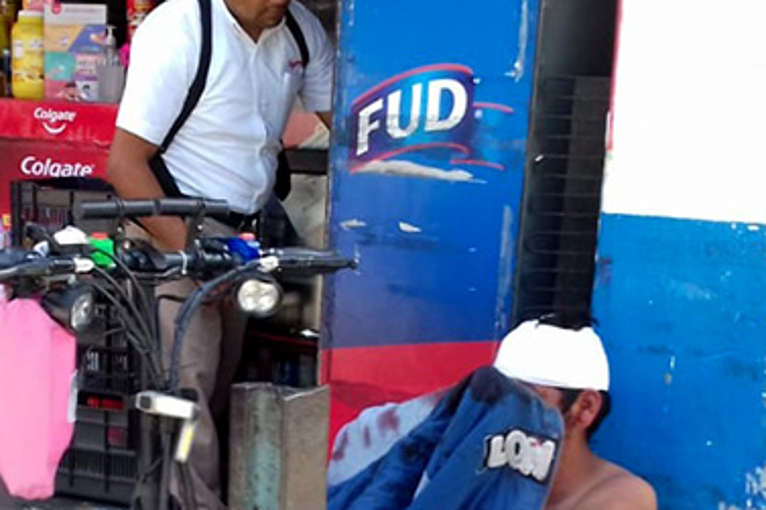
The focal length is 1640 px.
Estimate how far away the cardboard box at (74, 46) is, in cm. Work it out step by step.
Opposite edges: (80, 3), (80, 101)
Physical span ~ 35.7 cm
Span in the image = 101 - 3 = 98 px
Distance = focal length * physical span / span in the image = 1640 * 35.7 / 98 = 597.4 cm
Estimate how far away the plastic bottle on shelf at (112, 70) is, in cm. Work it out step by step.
Opposite edges: (112, 27), (101, 103)
Physical span ~ 27.7 cm
Span in the image = sqrt((112 - 101)**2 + (103 - 27)**2) = 77 px
Distance = focal length * physical span / span in the image = 1640 * 27.7 / 77 = 590.0 cm
